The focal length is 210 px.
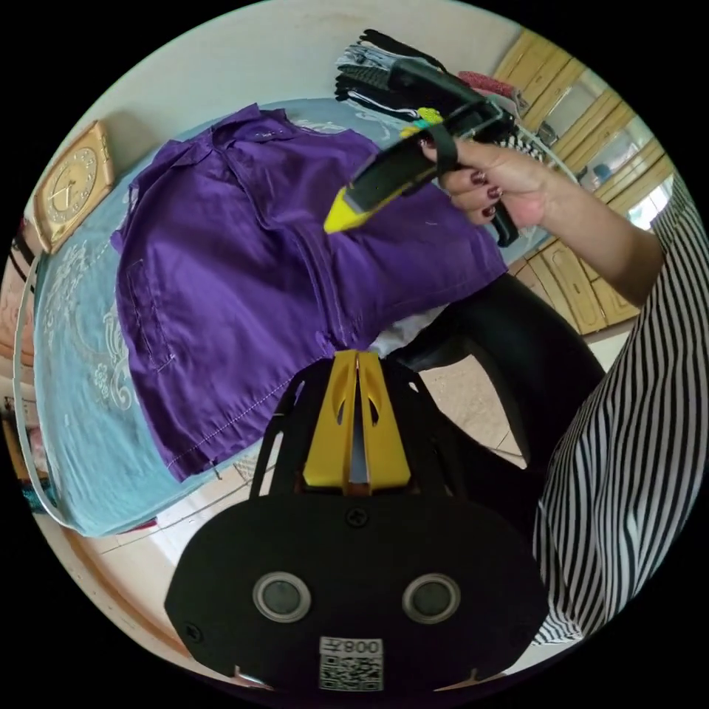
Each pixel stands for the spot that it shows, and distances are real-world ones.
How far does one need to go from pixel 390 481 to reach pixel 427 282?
0.28m

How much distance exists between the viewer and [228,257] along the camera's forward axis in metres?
0.22

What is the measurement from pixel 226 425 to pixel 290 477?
0.627 feet

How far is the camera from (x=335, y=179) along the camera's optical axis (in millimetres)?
306

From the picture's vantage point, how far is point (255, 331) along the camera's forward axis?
0.713 feet

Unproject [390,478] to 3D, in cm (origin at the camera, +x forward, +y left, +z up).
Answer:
(6.2, -1.1, -3.9)

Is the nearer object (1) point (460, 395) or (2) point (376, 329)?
(2) point (376, 329)

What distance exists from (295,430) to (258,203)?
0.35 meters

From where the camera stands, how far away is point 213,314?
21.3 cm

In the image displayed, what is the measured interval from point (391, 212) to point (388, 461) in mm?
386

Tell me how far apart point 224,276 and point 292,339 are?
0.12m

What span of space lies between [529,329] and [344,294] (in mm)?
305

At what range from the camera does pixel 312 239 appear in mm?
251

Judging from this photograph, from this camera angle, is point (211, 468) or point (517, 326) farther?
point (517, 326)

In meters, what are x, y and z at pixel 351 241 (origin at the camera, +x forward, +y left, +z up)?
(0.261, 0.008, 0.164)

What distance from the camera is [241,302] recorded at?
0.22 metres

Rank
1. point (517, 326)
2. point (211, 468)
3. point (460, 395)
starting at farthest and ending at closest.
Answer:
1. point (460, 395)
2. point (517, 326)
3. point (211, 468)

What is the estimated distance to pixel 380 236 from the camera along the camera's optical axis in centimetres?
28.7

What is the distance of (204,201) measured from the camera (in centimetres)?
23.8

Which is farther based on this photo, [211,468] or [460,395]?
[460,395]

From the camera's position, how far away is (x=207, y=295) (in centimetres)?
21.3

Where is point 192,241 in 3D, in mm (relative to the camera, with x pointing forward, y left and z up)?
(220, 245, 177)

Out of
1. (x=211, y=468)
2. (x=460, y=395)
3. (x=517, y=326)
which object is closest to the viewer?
(x=211, y=468)
